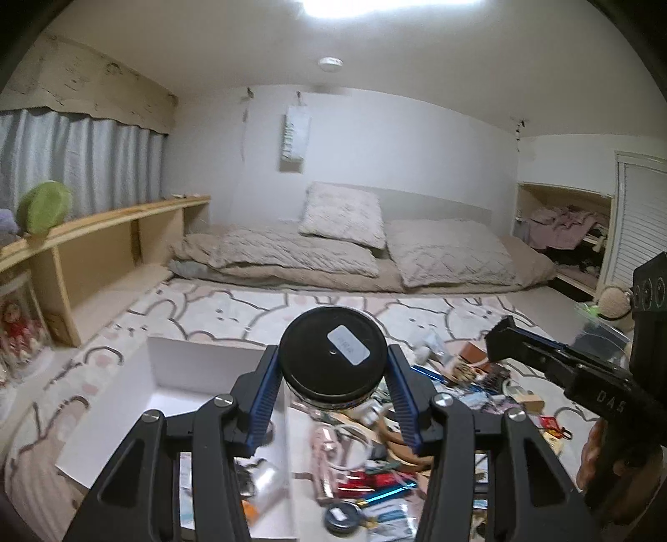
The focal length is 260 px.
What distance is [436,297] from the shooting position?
3.169 feet

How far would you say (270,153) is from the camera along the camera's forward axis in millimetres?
1190

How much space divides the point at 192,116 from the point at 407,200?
1323 millimetres

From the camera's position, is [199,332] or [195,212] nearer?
[199,332]

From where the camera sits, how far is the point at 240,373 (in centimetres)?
41.1

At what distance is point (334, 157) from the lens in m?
1.227

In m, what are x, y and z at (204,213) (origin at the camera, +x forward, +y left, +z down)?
(1.255, 0.703, -0.404)

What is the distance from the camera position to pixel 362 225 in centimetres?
111.9

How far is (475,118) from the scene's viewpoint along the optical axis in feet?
3.818

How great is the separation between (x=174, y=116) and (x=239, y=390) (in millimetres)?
1628

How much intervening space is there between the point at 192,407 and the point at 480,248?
51.17 inches

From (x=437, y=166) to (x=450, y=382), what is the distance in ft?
4.082

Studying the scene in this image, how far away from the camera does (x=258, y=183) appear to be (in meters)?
1.247

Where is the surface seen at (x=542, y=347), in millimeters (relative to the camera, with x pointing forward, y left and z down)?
(119, -136, 39)

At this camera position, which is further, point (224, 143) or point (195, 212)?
point (195, 212)

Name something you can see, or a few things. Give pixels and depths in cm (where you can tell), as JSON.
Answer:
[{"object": "white box", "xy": [208, 362], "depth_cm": 39.5}, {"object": "black lid", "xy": [331, 352], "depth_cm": 10.8}, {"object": "closet nook", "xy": [562, 225]}]

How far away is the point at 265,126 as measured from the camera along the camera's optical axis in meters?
1.129

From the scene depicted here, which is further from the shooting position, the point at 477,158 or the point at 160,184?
the point at 477,158
